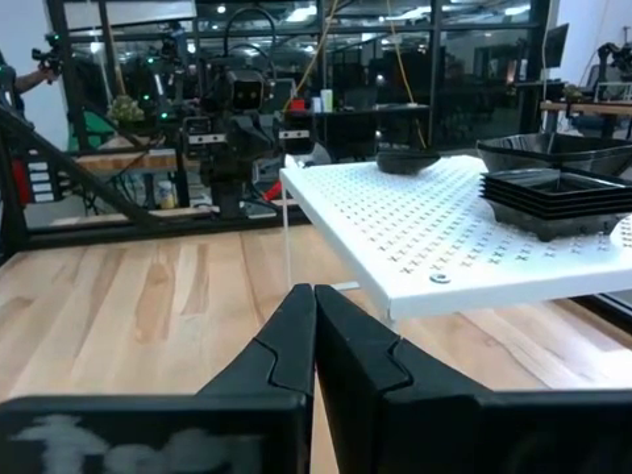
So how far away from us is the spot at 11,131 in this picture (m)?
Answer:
About 0.622m.
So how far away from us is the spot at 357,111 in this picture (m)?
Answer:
About 4.409m.
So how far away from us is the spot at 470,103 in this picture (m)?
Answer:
About 4.396m.
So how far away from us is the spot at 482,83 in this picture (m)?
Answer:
About 4.338m.
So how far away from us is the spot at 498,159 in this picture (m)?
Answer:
About 0.328m.
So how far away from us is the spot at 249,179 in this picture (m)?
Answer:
About 0.739m.
